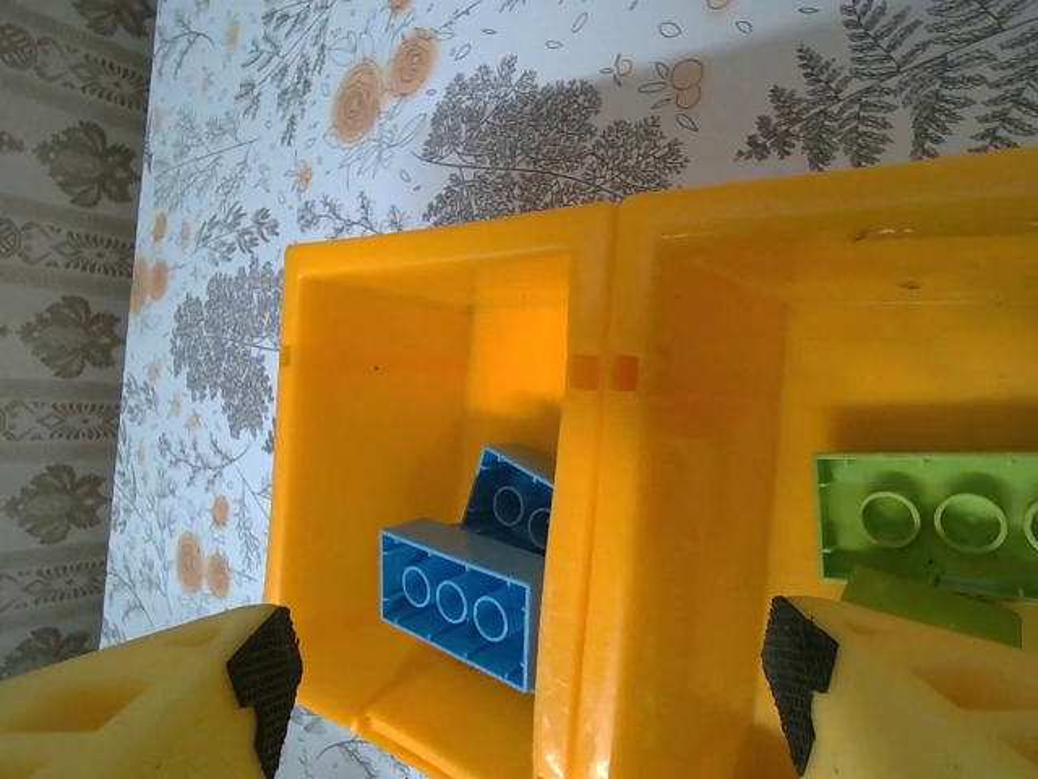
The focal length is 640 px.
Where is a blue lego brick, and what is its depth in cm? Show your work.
Location: (459, 591)
Edge pixels: (442, 650), (483, 537)
Apparent size = sqrt((483 - 442)^2 + (650 - 537)^2) = 120 px
Physical size ≈ 3.6 cm
Distance = focal length * physical size / apparent size = 640 * 3.6 / 120 = 19.2 cm
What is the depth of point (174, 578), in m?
0.425
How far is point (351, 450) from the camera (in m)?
0.212
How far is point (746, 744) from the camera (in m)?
0.175
